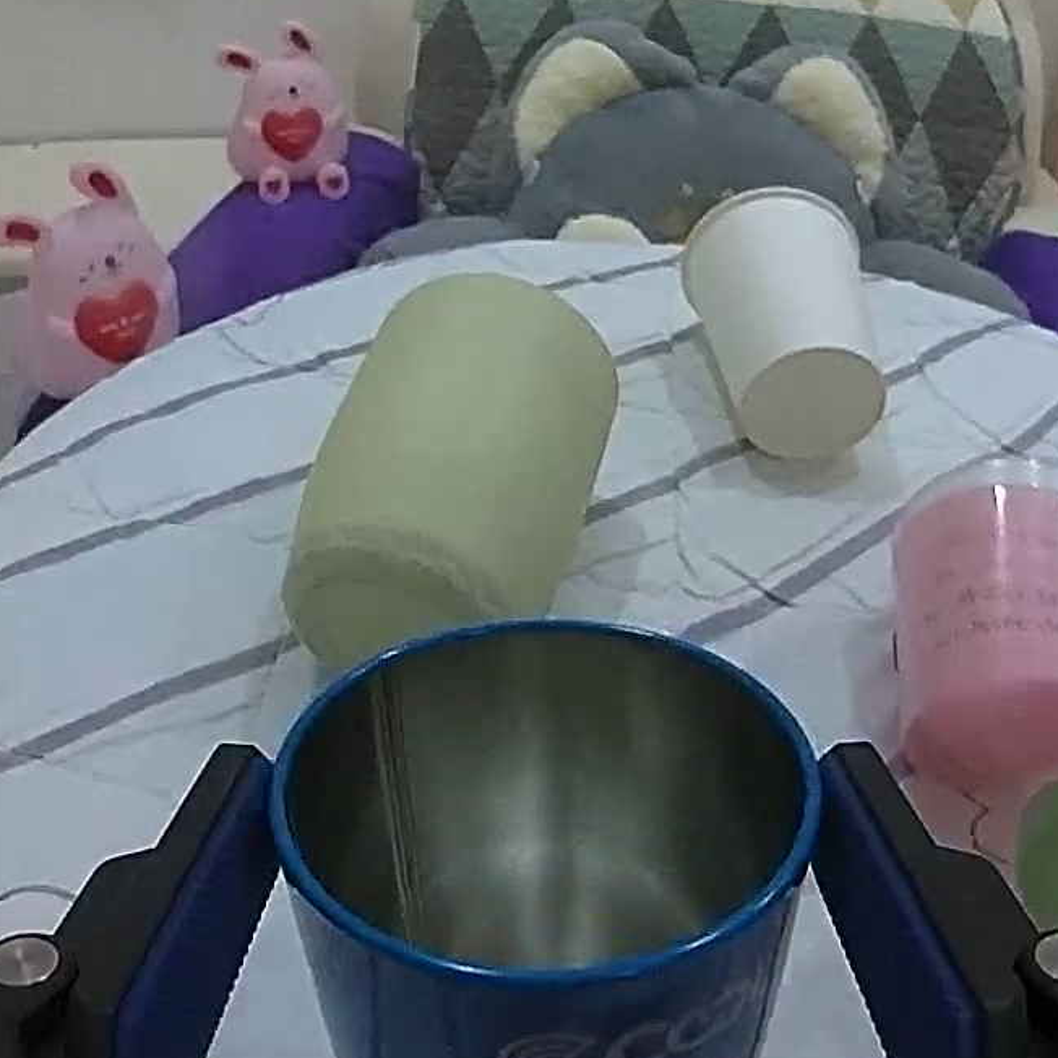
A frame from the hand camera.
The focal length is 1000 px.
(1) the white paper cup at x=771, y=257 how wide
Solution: 5.8 cm, roughly.
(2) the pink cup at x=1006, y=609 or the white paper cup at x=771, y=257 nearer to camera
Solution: The pink cup is in front.
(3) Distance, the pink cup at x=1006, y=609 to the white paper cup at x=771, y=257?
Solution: Just about 17.0 cm.
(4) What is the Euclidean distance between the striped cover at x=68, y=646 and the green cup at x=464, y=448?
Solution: Around 12.8 cm.
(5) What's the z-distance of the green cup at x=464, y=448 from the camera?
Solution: 24.4 cm from the camera.
